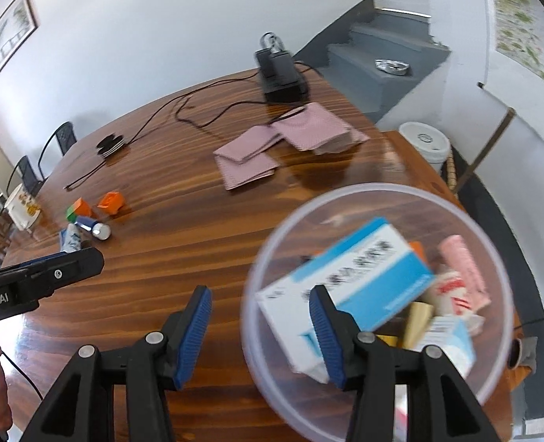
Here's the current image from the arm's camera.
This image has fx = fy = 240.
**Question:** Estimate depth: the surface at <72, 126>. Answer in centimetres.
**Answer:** ~149.5 centimetres

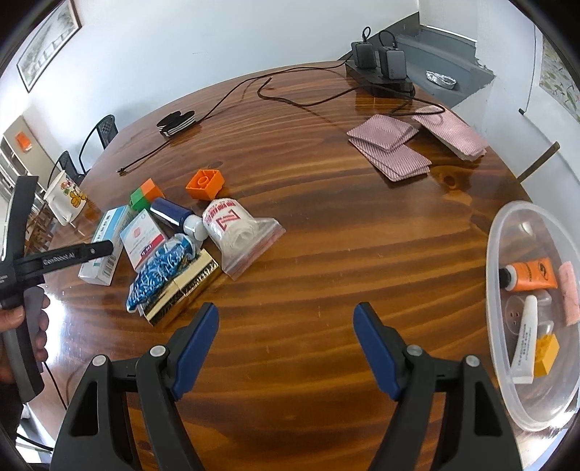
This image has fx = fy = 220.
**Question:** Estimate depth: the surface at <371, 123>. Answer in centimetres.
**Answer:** ~26.6 centimetres

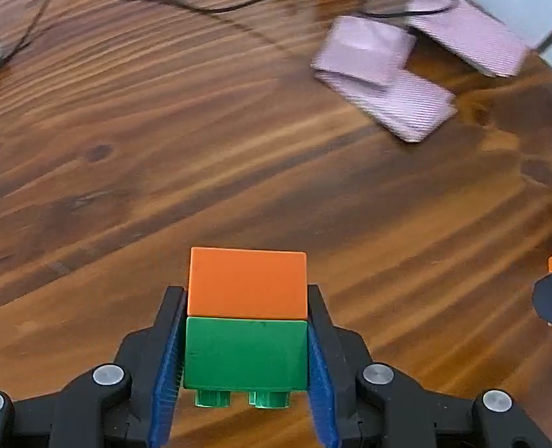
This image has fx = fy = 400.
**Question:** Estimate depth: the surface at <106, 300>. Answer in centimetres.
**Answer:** ~21.2 centimetres

